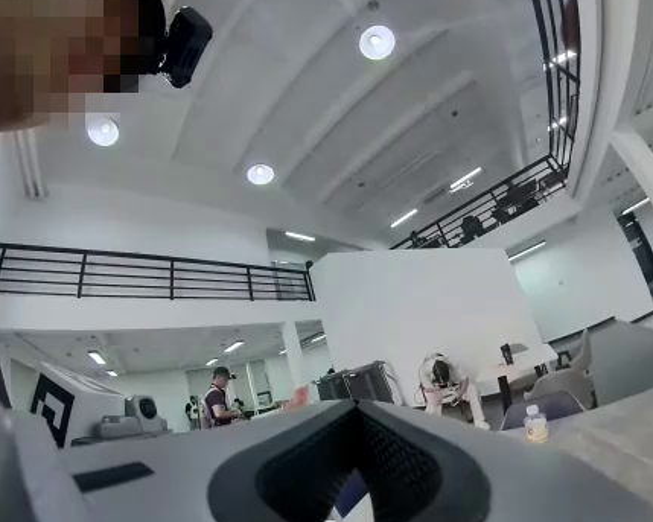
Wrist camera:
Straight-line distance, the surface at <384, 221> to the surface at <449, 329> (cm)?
Around 631.0cm.
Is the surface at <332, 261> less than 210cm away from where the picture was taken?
No.
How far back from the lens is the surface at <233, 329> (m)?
Around 4.283m.
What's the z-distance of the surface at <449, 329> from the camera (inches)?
Around 119.0in.
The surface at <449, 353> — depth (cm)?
Around 294.8cm.
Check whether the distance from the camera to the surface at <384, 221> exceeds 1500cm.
No.
